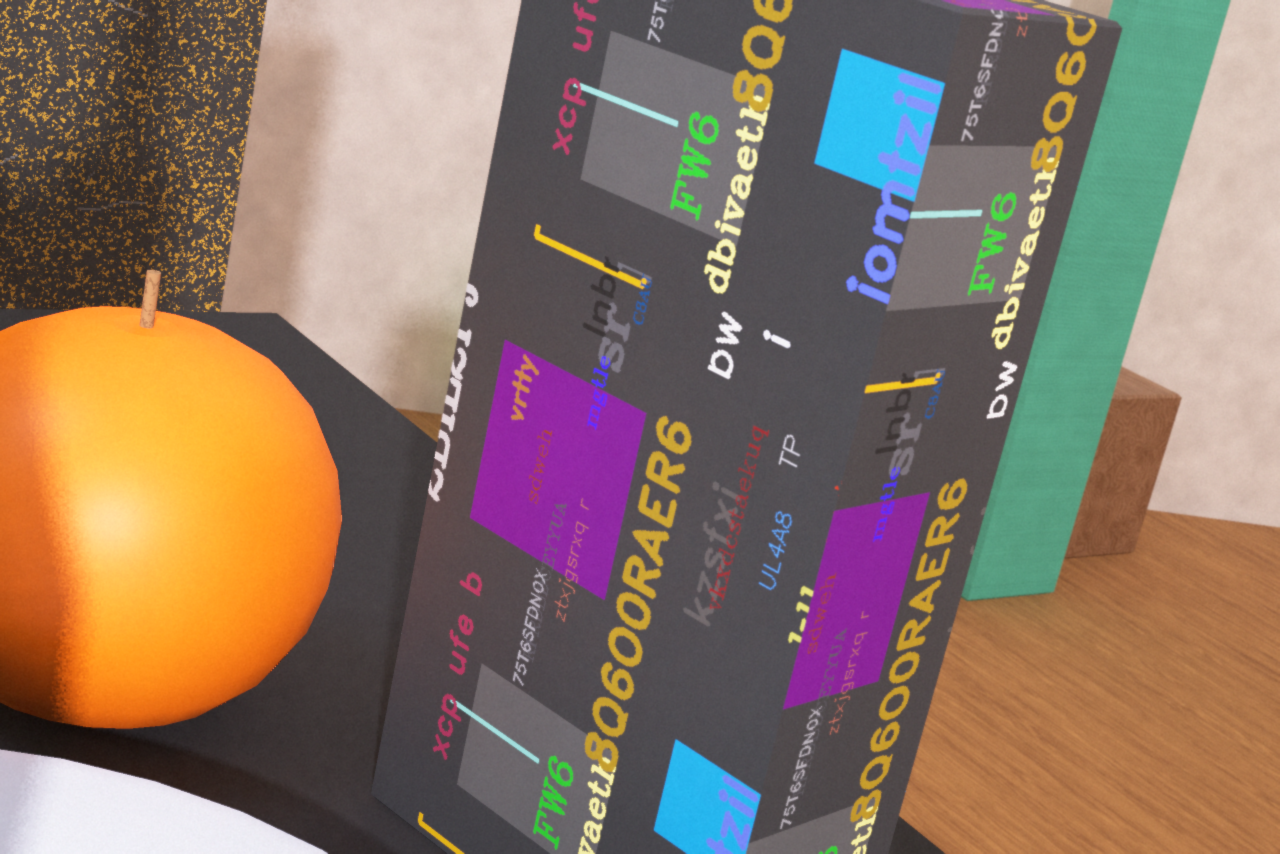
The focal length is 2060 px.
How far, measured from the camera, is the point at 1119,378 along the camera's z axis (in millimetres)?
2803

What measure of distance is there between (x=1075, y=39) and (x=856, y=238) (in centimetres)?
4.4

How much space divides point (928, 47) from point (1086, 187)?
85.86 inches

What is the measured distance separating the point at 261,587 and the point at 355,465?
176 millimetres

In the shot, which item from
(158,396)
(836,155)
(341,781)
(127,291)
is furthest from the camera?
(127,291)

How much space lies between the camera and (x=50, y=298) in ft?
2.18

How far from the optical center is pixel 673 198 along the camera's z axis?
1.024 ft

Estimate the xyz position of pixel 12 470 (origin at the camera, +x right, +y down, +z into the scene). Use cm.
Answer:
(-10.4, 0.7, 34.3)

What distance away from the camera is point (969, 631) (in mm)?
2476

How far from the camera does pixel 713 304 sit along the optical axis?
0.31m

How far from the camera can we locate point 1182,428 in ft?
9.95

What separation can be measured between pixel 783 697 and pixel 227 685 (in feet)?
0.37

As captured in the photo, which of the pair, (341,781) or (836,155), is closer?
(836,155)

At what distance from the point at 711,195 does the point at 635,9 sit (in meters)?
0.03

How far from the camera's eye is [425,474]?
1.760ft

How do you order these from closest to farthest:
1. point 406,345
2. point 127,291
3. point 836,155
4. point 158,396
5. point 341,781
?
point 836,155
point 158,396
point 341,781
point 127,291
point 406,345

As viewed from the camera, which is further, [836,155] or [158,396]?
[158,396]

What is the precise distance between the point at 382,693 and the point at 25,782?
0.10 meters

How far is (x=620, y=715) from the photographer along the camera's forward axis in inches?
13.00

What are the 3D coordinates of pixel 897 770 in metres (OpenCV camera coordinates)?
(0.042, 0.057, 0.338)

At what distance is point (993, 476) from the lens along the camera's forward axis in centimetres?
32.5

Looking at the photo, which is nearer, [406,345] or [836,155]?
[836,155]

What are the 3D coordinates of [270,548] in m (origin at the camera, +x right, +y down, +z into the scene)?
(-0.064, 0.021, 0.357)
